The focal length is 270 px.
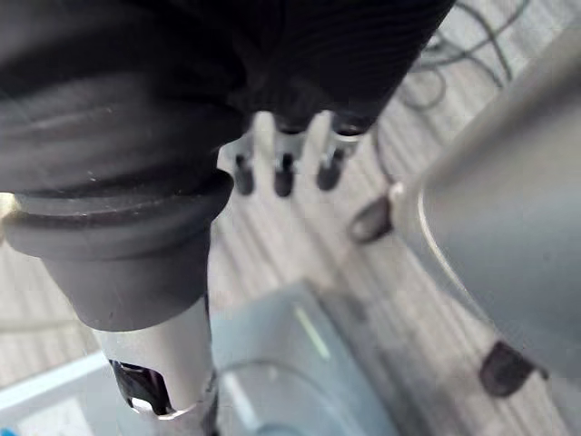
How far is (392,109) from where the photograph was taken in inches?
23.04

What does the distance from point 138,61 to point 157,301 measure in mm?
48

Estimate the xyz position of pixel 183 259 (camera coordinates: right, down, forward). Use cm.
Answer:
(-2.2, 0.7, 6.2)

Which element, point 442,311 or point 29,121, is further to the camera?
point 442,311

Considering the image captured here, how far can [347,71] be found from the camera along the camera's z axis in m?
0.060

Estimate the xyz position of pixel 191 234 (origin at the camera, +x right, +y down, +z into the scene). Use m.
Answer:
(-0.020, 0.001, 0.060)

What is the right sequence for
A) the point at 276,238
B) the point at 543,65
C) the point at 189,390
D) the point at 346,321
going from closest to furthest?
the point at 189,390
the point at 543,65
the point at 346,321
the point at 276,238

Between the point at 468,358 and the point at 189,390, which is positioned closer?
the point at 189,390

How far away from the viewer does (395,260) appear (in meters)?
0.588

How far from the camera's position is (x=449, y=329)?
0.557 m

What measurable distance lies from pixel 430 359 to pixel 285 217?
439mm

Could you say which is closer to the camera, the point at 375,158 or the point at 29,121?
the point at 29,121

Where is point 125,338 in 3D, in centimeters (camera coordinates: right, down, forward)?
(-3.8, 2.6, 6.6)

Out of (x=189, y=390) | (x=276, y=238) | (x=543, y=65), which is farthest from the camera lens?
(x=276, y=238)

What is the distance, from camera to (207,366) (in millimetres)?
89

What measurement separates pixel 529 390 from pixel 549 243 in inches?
24.62

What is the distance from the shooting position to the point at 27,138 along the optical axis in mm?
39

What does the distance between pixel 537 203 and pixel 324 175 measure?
0.378 ft

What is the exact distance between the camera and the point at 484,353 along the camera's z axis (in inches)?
21.14

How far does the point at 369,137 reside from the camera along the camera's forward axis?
60.2 cm

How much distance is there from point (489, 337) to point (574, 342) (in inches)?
21.26

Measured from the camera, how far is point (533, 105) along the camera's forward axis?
112 mm

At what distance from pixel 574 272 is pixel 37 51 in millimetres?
156
